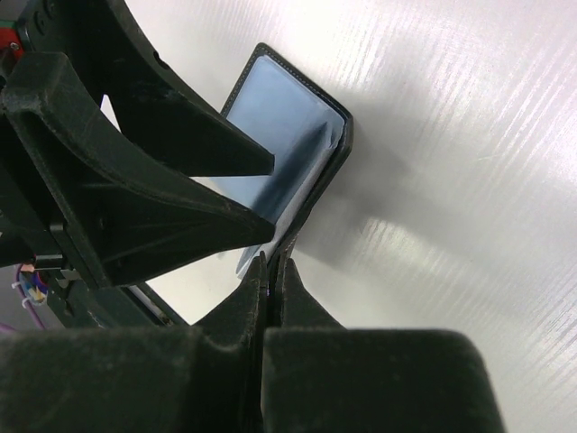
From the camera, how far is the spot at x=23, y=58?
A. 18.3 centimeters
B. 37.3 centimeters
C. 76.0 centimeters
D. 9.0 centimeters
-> D. 9.0 centimeters
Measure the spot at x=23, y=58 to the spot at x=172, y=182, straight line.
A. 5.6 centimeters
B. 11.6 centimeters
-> A. 5.6 centimeters
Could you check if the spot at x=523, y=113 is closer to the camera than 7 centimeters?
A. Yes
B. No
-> B. No
